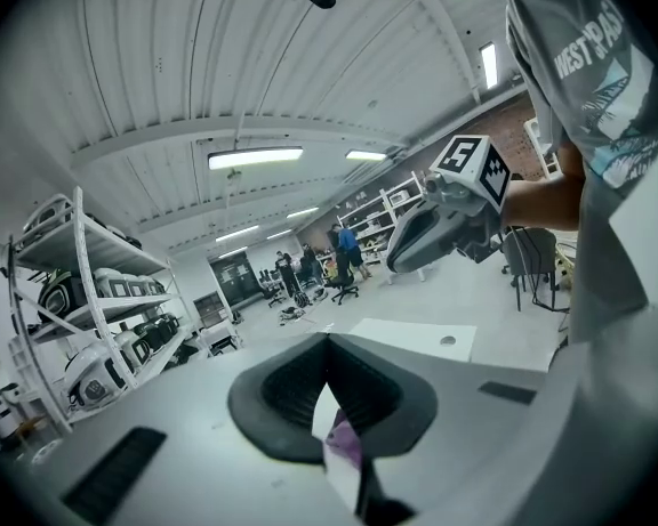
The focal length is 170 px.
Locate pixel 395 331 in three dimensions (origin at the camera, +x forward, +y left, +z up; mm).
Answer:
(742, -307, -318)

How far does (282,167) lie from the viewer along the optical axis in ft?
9.293

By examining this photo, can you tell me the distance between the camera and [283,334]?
3088 millimetres

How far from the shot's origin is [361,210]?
196.56 inches

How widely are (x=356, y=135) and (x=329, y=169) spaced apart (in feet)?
4.743

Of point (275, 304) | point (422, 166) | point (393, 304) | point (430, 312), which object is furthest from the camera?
point (275, 304)

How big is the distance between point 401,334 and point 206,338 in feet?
10.001

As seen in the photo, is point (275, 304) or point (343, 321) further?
point (275, 304)

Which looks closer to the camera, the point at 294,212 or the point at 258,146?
the point at 258,146

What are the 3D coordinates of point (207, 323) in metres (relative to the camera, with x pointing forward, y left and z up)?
(4.556, 3.768, -1.946)

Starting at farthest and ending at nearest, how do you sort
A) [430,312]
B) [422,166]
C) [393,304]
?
[422,166] → [393,304] → [430,312]

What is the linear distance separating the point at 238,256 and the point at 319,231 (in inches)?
107.88

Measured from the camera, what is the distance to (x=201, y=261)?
185.40 inches

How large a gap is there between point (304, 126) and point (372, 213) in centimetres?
347.0

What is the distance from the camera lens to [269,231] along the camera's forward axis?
5.201 meters

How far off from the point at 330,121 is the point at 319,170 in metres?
1.551

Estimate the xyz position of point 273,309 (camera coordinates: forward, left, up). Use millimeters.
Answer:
(5013, 1677, -1442)

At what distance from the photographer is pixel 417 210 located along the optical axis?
22.2 centimetres

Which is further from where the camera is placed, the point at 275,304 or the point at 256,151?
the point at 275,304

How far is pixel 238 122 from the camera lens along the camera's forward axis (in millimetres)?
1212

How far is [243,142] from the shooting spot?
1.774m

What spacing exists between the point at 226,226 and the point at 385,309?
4307mm

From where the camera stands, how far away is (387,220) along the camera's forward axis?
459.6 cm
